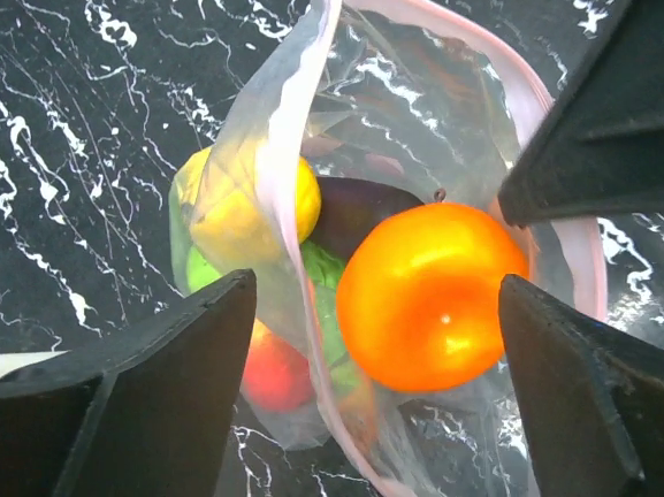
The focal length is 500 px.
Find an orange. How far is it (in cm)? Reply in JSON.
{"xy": [433, 260], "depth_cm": 18.1}
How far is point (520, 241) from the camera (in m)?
0.18
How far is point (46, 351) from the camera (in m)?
0.41
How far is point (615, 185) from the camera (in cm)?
14.1
